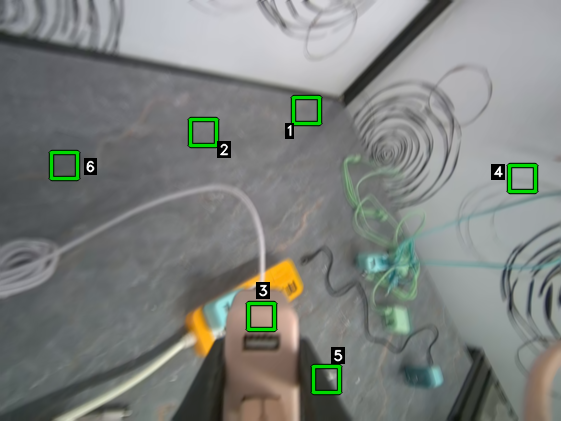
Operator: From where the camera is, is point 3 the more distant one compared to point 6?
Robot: Nope
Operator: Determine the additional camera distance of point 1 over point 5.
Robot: 0.526 m
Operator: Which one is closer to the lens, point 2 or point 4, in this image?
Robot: Point 2
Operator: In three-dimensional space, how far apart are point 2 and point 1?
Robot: 0.304 m
